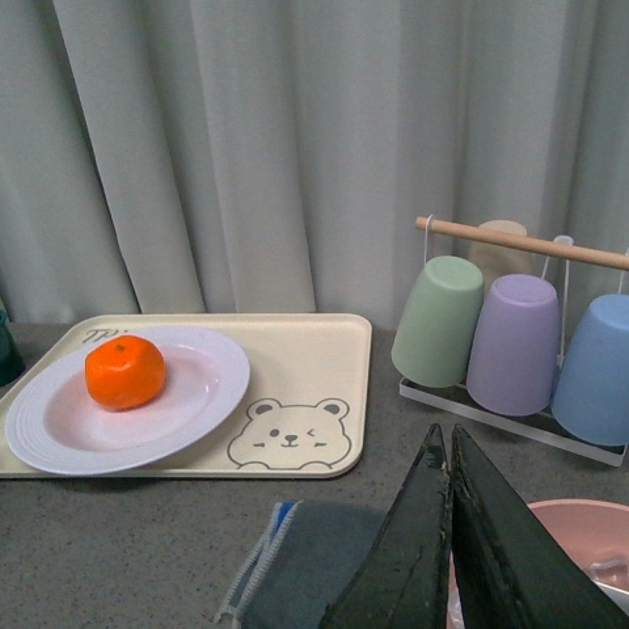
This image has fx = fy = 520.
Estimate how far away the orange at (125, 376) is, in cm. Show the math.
True size ≈ 7.4 cm
Endpoints: (125, 336), (125, 409)
Size in pixels = 409 - 336 = 73 px
Distance from the camera = focal length × true size / size in pixels = 520 × 7.4 / 73 = 52.7 cm
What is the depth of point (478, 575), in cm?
7.4
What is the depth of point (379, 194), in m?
0.590
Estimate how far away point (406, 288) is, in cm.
64.4
